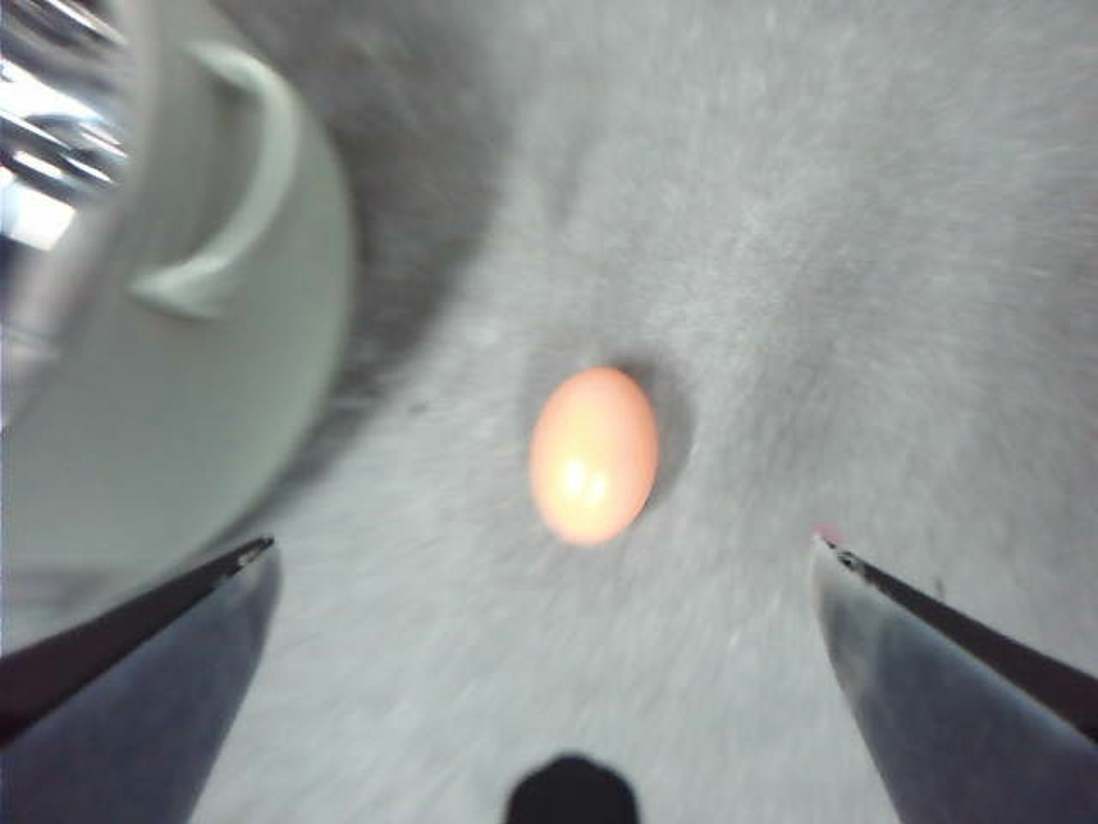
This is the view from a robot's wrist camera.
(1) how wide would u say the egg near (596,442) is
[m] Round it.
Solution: 0.04 m
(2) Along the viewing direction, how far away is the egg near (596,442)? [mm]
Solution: 250 mm
